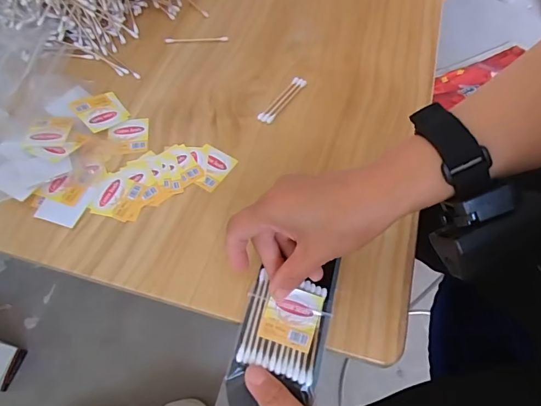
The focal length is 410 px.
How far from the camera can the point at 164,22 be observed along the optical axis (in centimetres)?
50.6

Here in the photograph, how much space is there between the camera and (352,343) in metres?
0.298

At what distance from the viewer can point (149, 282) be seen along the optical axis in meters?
0.324

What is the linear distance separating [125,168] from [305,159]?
0.169 metres

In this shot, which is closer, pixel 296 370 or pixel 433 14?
pixel 296 370

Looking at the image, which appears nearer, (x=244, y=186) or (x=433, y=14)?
(x=244, y=186)

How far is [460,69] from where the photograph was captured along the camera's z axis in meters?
1.218

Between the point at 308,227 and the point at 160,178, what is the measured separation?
0.174 m

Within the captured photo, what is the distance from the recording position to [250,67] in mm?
454

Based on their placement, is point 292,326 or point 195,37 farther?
point 195,37

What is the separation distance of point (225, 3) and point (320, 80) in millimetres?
177

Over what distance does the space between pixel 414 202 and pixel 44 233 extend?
11.79 inches

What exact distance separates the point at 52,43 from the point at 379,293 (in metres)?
0.443

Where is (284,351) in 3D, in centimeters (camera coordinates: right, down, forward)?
(1.0, 10.6, 29.2)

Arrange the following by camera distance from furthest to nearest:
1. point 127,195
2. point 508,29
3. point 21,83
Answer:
1. point 508,29
2. point 21,83
3. point 127,195

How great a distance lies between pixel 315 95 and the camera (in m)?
0.434

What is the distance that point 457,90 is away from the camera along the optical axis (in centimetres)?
117.7

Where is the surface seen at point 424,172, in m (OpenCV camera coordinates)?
(0.093, -0.018, 0.245)

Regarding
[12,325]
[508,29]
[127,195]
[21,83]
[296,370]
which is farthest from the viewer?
[508,29]

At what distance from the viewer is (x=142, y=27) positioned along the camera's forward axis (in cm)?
49.6

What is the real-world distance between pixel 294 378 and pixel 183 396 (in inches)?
22.00

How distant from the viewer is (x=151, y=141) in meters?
0.401

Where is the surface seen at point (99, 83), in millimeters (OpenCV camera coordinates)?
(-184, -128, 439)
